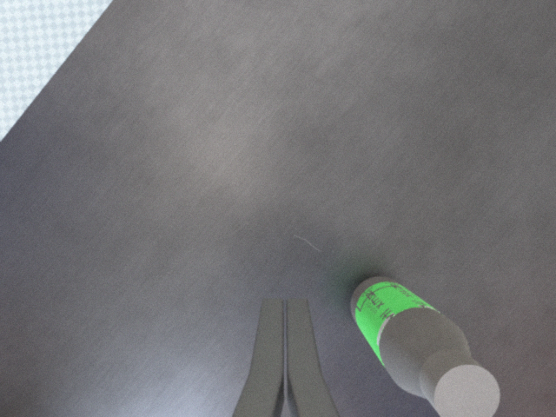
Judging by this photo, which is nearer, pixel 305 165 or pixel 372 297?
pixel 372 297

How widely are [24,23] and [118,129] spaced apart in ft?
3.541

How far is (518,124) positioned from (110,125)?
328 millimetres

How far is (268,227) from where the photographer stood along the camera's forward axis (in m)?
0.228

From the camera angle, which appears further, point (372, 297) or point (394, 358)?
point (372, 297)

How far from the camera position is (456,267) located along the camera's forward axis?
0.231 meters

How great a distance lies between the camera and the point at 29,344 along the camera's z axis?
0.230 m

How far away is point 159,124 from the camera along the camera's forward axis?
0.730 feet

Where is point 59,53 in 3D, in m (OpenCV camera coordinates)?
(-0.696, -0.494, 0.888)

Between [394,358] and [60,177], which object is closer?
[394,358]

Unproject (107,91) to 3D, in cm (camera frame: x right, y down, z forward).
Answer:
(-13.5, -9.3, 22.1)

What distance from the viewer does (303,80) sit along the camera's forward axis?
222 mm

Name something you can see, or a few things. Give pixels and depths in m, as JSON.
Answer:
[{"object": "bottle", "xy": [423, 350], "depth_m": 0.142}]

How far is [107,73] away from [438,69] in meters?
0.263

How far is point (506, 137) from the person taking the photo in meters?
0.227

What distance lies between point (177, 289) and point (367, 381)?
176mm

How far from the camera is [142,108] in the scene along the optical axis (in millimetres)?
222

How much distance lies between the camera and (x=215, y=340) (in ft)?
0.759
